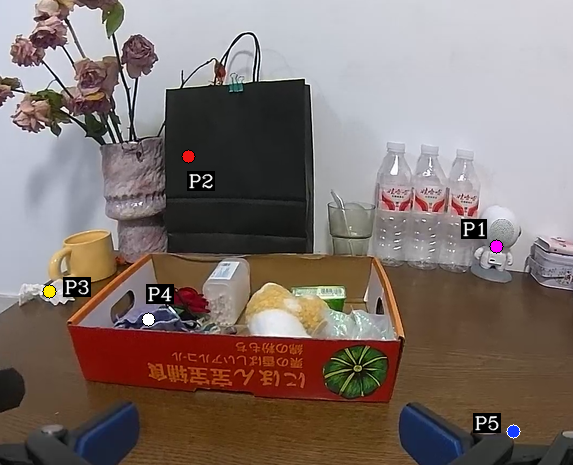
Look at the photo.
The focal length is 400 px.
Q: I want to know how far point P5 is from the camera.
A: Roughly 29.2 centimetres.
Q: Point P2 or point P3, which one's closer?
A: Point P3.
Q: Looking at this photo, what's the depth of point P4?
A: Roughly 41.0 centimetres.
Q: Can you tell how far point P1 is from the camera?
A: Roughly 65.6 centimetres.
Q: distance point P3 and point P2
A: Roughly 32.8 centimetres.
